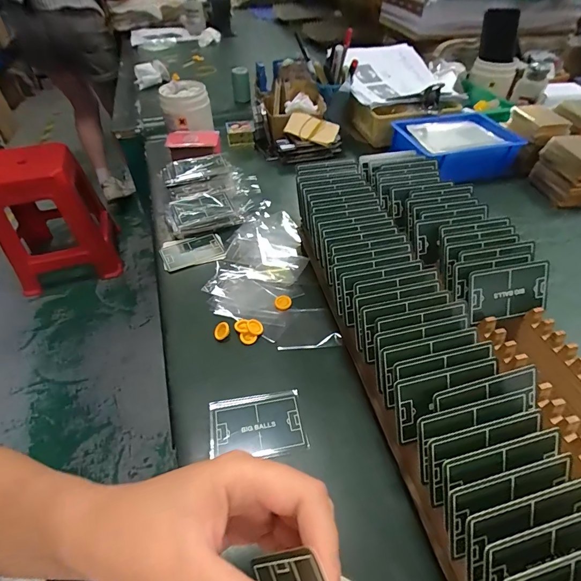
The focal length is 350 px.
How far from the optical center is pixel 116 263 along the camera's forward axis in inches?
62.33

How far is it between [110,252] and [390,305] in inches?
60.05

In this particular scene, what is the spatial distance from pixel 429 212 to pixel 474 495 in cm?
27.2

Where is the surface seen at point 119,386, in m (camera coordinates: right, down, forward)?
(-0.579, 0.324, 1.200)

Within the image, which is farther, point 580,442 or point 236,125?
point 236,125

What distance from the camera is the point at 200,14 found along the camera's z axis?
132.2 cm

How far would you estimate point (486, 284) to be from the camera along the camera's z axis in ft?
1.077

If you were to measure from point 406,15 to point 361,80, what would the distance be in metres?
0.392

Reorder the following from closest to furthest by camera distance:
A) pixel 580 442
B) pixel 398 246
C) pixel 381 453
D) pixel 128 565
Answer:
pixel 128 565
pixel 580 442
pixel 381 453
pixel 398 246

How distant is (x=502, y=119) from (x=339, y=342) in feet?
1.952

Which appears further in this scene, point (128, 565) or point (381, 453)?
point (381, 453)

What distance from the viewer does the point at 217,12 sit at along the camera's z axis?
1366mm

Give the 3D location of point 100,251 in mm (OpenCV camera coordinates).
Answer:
(-785, -163, 1466)

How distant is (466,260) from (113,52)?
174.9 centimetres

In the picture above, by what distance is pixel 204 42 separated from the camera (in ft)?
4.245

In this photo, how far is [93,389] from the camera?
3.932ft

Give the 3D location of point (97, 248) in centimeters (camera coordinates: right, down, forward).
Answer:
(-79.3, -17.3, 145.7)

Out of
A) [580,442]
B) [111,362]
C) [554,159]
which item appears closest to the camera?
[580,442]

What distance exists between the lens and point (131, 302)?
57.19 inches

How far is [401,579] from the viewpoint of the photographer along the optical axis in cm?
26.4

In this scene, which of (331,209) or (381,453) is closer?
(381,453)

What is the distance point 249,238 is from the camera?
520mm

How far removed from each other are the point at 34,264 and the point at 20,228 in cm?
39.0
